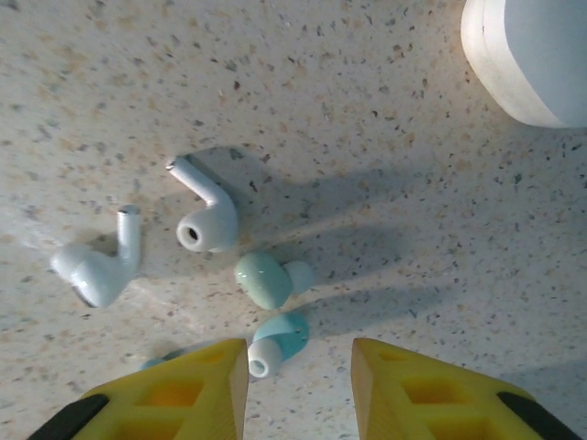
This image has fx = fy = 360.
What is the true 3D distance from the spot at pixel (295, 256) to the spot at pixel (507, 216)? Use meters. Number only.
0.089

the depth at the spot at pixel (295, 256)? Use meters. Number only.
0.131

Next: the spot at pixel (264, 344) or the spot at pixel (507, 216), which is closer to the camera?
spot at pixel (264, 344)

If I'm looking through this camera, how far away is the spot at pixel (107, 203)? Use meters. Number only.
0.113

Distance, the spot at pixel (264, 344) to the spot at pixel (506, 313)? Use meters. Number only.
0.113

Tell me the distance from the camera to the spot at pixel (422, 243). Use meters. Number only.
0.141

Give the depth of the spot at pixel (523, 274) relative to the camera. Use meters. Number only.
0.156

